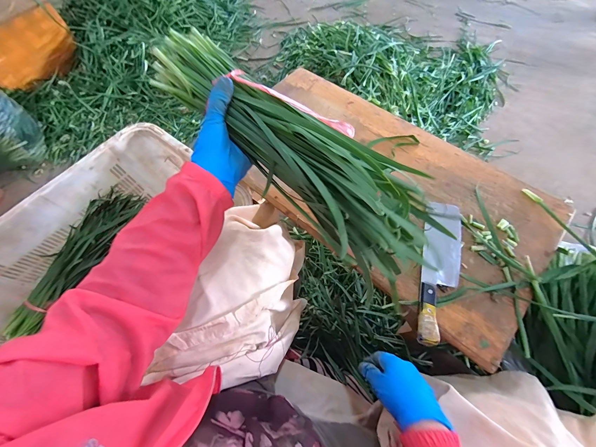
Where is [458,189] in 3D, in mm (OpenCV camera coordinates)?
(345, -74, 554)

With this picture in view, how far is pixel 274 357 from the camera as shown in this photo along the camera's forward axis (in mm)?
438

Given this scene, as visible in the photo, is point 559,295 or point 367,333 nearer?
point 559,295

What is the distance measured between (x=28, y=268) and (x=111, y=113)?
2.751ft

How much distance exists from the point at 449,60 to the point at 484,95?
9.83 inches

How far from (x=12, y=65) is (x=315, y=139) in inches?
70.29

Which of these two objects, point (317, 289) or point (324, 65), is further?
point (324, 65)

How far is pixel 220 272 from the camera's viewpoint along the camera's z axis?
1.318ft

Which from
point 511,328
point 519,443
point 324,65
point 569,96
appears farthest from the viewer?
point 569,96

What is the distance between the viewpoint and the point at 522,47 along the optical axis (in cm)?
132.2

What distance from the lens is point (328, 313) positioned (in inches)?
29.24

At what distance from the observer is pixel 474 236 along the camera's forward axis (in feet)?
1.65

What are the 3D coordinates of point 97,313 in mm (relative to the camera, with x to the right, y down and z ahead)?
(-210, 94, 269)

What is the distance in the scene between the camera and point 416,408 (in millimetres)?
320

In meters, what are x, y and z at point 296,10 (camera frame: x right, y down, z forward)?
(-0.008, -1.315, 1.589)

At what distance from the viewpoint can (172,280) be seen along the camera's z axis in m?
0.31

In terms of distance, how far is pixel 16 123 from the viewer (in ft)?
3.47

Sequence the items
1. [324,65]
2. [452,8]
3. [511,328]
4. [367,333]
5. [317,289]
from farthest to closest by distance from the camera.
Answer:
[452,8] → [324,65] → [317,289] → [367,333] → [511,328]

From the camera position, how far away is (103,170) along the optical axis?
2.334 ft

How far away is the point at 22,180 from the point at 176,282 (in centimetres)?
135.7

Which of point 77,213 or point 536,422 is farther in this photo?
point 77,213

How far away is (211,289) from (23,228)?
60.7 centimetres

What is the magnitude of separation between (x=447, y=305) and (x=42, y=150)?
163.9cm
